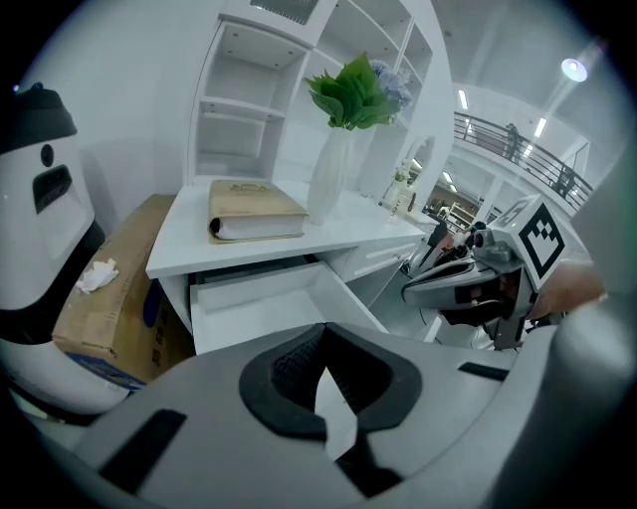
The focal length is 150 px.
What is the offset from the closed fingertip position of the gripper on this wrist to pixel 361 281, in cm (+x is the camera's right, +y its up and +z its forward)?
(30.9, -16.9, 100.4)

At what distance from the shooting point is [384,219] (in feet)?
2.053

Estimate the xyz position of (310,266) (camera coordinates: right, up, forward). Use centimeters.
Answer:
(-2.8, -3.9, 40.9)

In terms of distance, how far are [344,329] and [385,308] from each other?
4.641 feet

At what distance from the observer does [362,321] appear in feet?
1.097

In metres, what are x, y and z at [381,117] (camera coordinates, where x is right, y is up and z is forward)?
(0.126, 0.279, 0.235)

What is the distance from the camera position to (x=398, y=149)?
0.765 m

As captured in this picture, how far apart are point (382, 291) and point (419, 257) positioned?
1522 mm

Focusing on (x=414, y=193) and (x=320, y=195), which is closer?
(x=320, y=195)

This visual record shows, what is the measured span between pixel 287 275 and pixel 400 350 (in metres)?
0.328

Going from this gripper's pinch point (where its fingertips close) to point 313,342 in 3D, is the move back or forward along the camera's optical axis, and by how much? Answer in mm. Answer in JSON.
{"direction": "back", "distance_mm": 24}

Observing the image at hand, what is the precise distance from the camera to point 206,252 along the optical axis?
7.02 inches

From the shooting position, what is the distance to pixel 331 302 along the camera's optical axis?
41.0 cm

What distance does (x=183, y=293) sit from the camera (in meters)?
0.221

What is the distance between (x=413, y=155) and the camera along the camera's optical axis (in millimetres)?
1196

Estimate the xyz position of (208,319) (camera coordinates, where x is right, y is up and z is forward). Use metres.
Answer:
(-0.244, -0.147, 0.269)

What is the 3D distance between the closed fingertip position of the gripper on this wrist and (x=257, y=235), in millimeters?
180

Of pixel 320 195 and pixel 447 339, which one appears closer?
pixel 320 195

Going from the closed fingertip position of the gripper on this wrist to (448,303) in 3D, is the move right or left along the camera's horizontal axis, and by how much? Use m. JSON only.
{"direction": "right", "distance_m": 0.125}

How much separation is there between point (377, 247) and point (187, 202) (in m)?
0.520

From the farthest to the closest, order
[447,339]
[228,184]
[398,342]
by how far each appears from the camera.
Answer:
[447,339], [228,184], [398,342]

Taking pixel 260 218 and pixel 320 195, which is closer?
pixel 260 218

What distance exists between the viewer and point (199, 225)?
0.714ft

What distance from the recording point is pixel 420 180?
162.2cm

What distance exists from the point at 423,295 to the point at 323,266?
1.007 feet

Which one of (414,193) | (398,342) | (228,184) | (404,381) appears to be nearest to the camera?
(404,381)

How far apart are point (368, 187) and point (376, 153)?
24.2 cm
